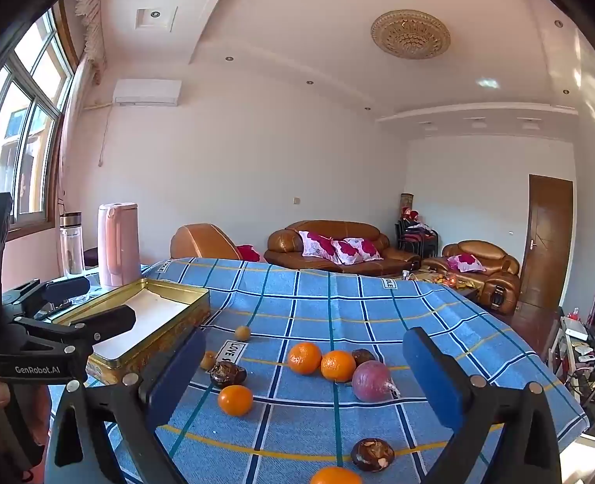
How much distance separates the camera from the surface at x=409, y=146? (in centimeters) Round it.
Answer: About 434cm
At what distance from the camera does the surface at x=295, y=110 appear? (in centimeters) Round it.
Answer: About 301cm
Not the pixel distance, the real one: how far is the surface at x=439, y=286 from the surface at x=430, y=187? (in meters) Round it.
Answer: About 4.24m
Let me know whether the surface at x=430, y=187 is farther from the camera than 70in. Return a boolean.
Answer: True
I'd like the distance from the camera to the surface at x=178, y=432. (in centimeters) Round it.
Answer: About 16cm
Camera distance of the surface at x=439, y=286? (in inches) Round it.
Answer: About 21in
